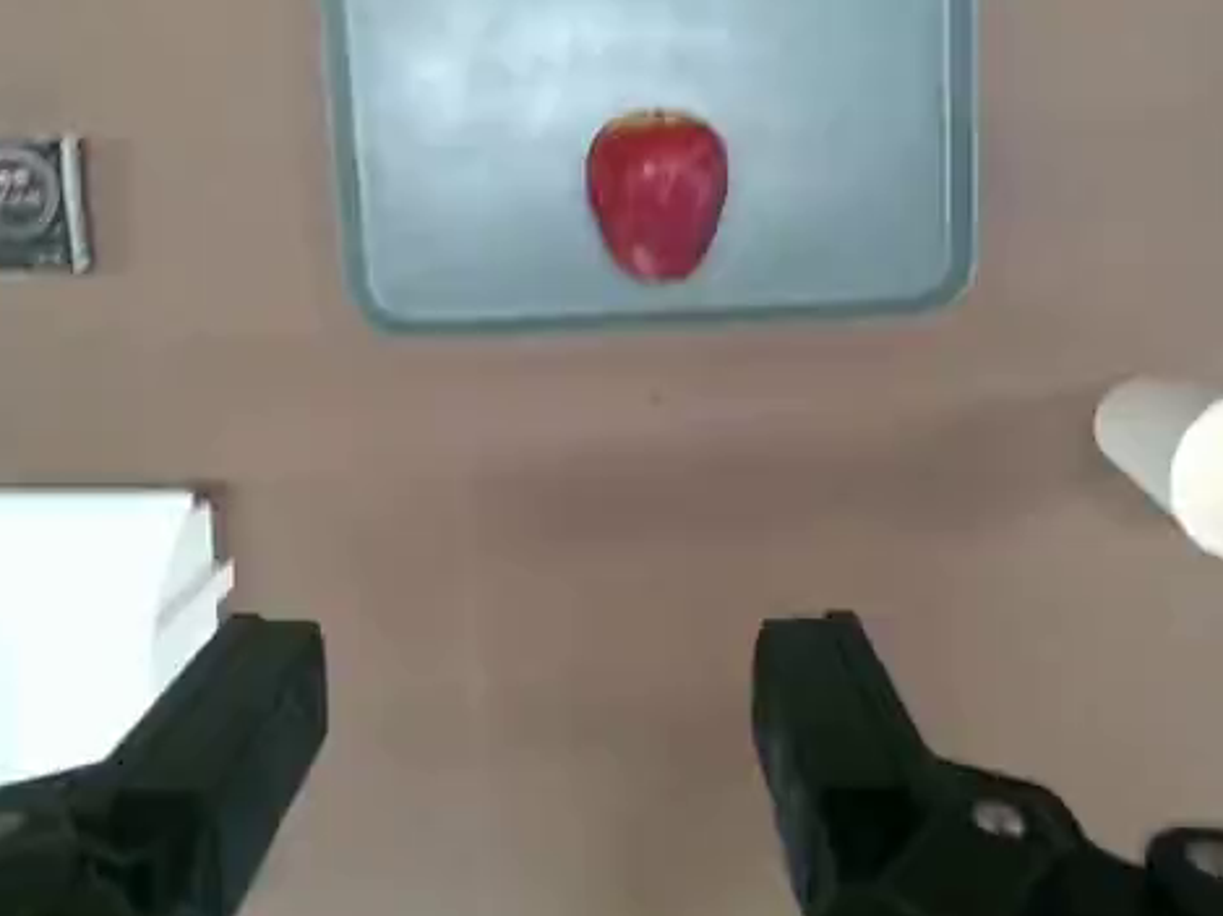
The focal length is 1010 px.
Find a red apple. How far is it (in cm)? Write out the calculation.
Location: (658, 173)
Edge pixels: (657, 110), (657, 280)
Apparent size = 280 − 110 = 170 px
Real size ≈ 8.6 cm
Distance = focal length × real size / apparent size = 1010 × 8.6 / 170 = 51.1 cm
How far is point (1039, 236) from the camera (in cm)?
56.5
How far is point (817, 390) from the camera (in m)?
0.578
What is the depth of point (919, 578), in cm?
59.1
